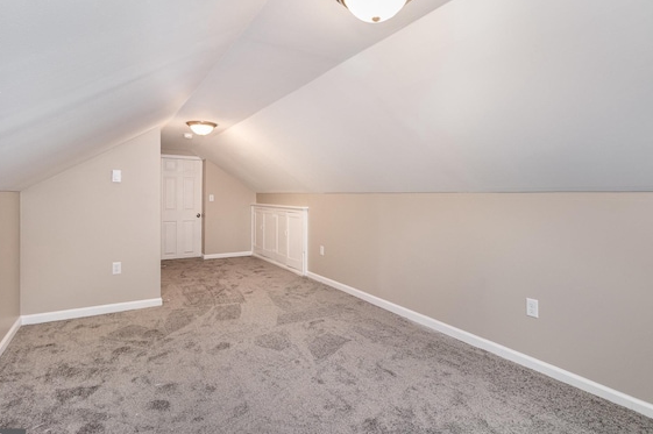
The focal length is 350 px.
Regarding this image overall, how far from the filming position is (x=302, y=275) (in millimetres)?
5148

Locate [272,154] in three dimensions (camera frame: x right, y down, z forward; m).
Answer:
(-0.68, -0.79, 4.40)

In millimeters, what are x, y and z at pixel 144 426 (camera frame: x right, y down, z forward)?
(-938, 1079, 1831)

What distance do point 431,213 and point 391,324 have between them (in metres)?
1.08

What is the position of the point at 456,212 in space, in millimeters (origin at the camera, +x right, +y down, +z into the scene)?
(1093, -43, 3002)

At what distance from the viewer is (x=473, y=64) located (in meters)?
1.78

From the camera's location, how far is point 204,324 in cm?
327

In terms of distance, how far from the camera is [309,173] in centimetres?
435

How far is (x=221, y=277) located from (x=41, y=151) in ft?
10.8

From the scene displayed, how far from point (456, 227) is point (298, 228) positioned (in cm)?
270

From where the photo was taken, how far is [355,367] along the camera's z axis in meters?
2.49

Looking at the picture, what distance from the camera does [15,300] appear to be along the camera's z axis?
305 cm

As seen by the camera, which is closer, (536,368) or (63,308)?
(536,368)

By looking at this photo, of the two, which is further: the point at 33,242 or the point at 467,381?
the point at 33,242

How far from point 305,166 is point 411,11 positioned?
270 cm

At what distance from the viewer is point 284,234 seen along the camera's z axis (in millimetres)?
5655

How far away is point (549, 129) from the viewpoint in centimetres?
192

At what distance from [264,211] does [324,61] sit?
14.4 ft

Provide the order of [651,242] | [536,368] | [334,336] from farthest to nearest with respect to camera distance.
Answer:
1. [334,336]
2. [536,368]
3. [651,242]

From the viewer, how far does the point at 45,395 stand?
2079 millimetres

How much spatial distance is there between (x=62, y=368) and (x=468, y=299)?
3.03 meters

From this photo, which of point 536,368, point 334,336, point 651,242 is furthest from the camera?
point 334,336
